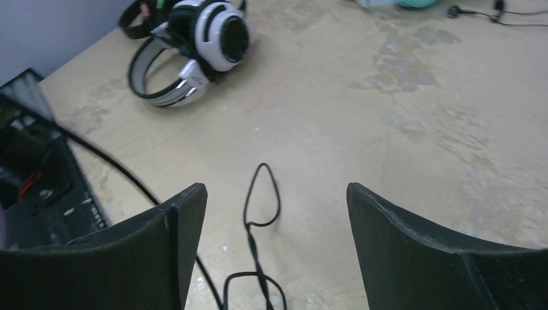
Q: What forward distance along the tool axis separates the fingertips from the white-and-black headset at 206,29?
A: About 12.0 inches
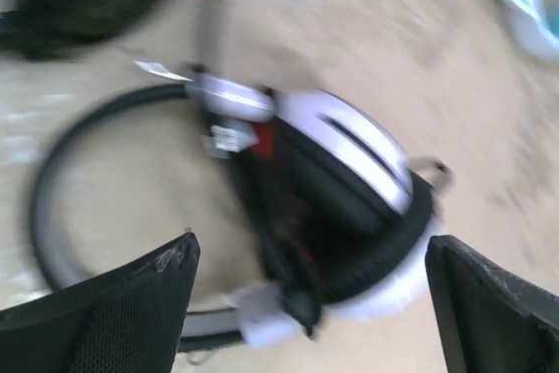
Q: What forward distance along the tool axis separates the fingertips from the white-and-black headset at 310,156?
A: About 2.4 inches
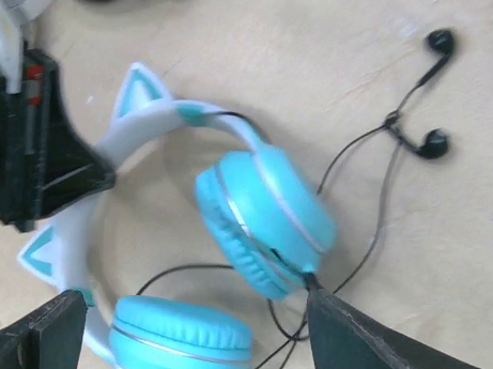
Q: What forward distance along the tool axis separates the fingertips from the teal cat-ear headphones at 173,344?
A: About 1.3 inches
